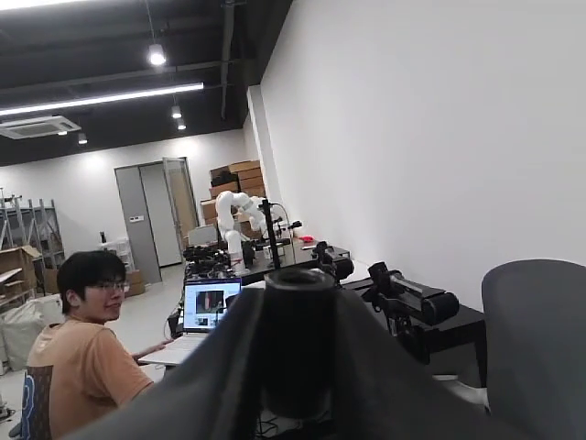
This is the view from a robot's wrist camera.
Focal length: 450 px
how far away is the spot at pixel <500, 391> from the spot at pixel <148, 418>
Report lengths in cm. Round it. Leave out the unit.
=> 154
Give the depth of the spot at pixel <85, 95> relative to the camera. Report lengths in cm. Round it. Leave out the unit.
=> 608
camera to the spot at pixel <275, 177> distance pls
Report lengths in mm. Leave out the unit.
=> 5412
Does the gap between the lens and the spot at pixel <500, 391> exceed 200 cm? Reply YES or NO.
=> NO
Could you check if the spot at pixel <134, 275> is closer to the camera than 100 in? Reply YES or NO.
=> NO
